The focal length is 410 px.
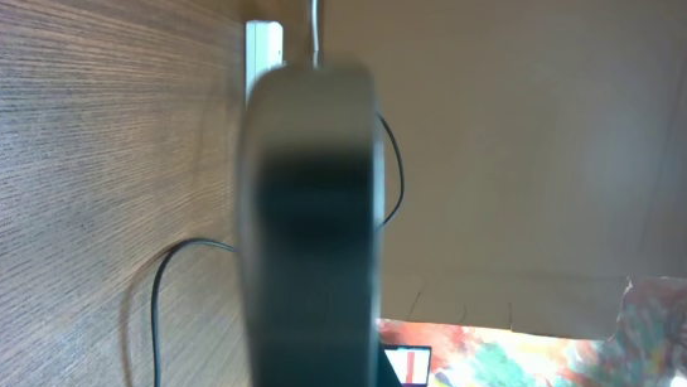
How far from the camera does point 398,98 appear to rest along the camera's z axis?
0.786 meters

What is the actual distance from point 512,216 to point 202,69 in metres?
0.700

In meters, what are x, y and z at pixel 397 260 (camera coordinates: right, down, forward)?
(0.116, 0.144, 0.882)

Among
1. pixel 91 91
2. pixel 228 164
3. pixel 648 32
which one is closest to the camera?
pixel 91 91

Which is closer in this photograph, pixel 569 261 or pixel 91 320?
pixel 91 320

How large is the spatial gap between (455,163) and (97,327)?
704mm

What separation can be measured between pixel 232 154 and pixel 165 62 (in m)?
0.130

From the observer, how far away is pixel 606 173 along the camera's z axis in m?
0.784

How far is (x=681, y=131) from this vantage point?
0.750m

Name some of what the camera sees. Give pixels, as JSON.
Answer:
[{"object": "phone", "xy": [308, 222]}]

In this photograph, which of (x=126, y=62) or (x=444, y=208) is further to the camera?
(x=444, y=208)

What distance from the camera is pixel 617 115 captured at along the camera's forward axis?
0.754 meters

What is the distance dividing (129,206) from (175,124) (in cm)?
7.0

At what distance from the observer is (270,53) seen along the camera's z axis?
0.391 metres

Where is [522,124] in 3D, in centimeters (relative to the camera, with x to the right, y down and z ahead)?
(33.7, -13.1, 77.5)

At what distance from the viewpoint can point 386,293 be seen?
909 millimetres

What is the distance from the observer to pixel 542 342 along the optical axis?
2.552m

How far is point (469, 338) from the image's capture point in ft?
8.551
